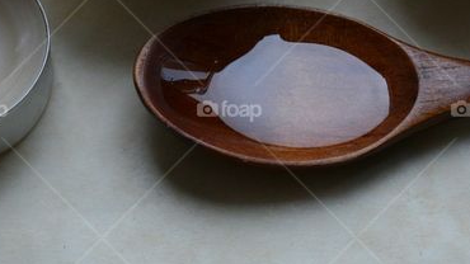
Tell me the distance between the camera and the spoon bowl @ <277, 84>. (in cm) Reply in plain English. 33.9 cm.
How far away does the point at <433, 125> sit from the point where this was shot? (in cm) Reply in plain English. I'd estimate 33.7 cm.
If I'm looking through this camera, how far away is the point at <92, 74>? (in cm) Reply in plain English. Maybe 34.6 cm.
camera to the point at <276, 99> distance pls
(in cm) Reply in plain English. 33.8 cm.
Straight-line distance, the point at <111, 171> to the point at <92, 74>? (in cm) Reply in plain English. Estimated: 2.0 cm.
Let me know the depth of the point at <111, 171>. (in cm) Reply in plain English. Somewhere near 33.7 cm.
